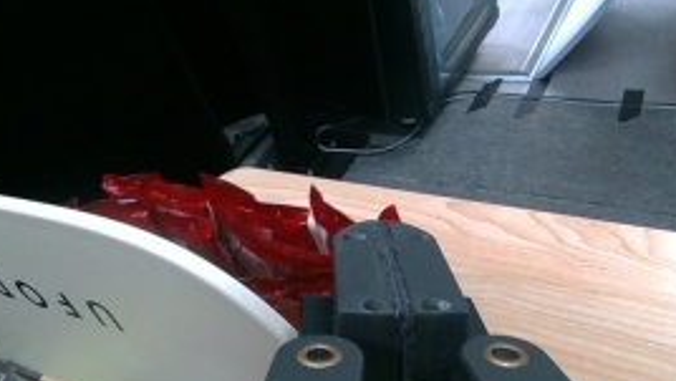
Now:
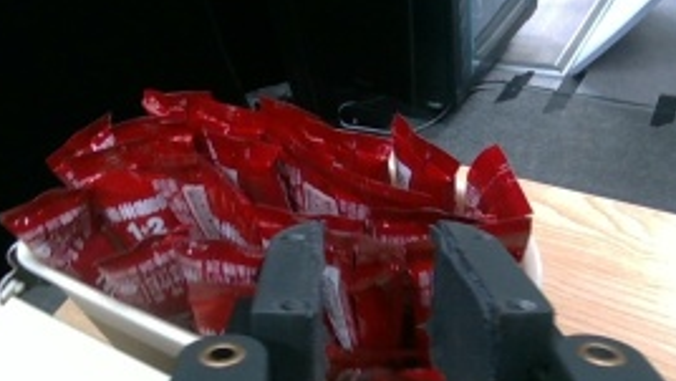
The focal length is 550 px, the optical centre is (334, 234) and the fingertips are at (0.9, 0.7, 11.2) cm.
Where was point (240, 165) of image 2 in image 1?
[188, 236]
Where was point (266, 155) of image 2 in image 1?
[206, 228]
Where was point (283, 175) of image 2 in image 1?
[226, 240]
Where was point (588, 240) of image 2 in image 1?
[532, 254]
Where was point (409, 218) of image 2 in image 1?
[320, 277]
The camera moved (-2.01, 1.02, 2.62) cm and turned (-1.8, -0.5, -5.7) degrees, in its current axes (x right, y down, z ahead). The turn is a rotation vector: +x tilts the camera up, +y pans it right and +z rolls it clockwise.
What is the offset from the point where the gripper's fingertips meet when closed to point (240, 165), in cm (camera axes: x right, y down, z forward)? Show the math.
Match in image 1: (188, 236)
Lens distortion: small
With the camera's turn undone = (188, 236) rotated by (1.8, 0.5, 5.7) degrees = (194, 205)
Parallax in x = 194 − 240 = -46 px
Pixels from centre = 194 − 334 = -140 px
Depth = (focal length × move right − pixels from centre × move ahead) ÷ parallax = (550 × (-2.01) − (-140) × 2.62) ÷ (-46) = (-1105.5 − (-366.8)) ÷ (-46) = -738.7 ÷ (-46) = 16.1 cm
Right of the camera = (x − centre x) × depth ÷ focal length = (240 − 334) × 16.1 ÷ 550 = -2.8 cm
Down from the camera = (y − centre y) × depth ÷ focal length = (165 − 234) × 16.1 ÷ 550 = -2.0 cm
Offset = (right, down, depth) − fingertips = (-2.8, -2.0, 16.1) − (0.9, 0.7, 11.2) = (-3.7, -2.7, 4.9) cm
If I closed now, would that point be between the fingertips? no
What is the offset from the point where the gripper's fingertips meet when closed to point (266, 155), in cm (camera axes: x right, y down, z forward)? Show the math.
Match in image 1: (206, 228)
Lens distortion: small
With the camera's turn undone = (206, 228) rotated by (1.8, 0.5, 5.7) degrees = (213, 198)
Parallax in x = 213 − 266 = -53 px
Pixels from centre = 213 − 334 = -121 px
Depth = (focal length × move right − pixels from centre × move ahead) ÷ parallax = (550 × (-2.01) − (-121) × 2.62) ÷ (-53) = (-1105.5 − (-317.02)) ÷ (-53) = -788.48 ÷ (-53) = 14.9 cm
Right of the camera = (x − centre x) × depth ÷ focal length = (266 − 334) × 14.9 ÷ 550 = -1.8 cm
Down from the camera = (y − centre y) × depth ÷ focal length = (155 − 234) × 14.9 ÷ 550 = -2.1 cm
Offset = (right, down, depth) − fingertips = (-1.8, -2.1, 14.9) − (0.9, 0.7, 11.2) = (-2.7, -2.8, 3.7) cm
If I closed now, would that point be between the fingertips? no
